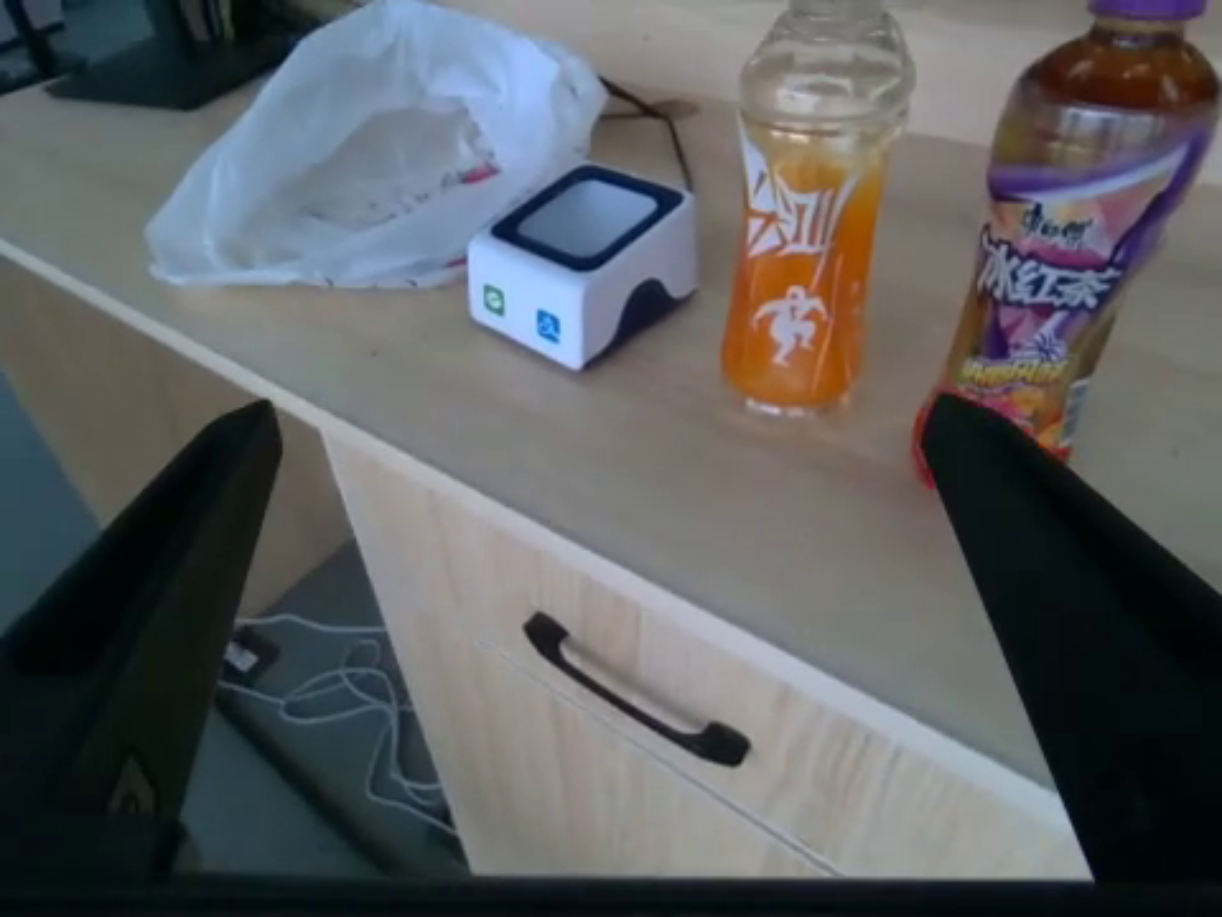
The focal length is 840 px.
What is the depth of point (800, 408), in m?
0.412
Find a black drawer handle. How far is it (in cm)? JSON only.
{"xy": [716, 742], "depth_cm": 39.6}
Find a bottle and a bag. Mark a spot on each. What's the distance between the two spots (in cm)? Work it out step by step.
Bottle: at (1106, 128), depth ≈ 25.5 cm
Bag: at (423, 115), depth ≈ 74.4 cm
Difference in the image plane ≈ 34.8 cm
Depth difference = 74.4 - 25.5 = 48.9 cm
Straight-line distance = sqrt(difference in the image plane^2 + depth difference^2) = sqrt(34.8^2 + 48.9^2) = 60.0 cm
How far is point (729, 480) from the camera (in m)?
0.415
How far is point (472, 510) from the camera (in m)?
0.427
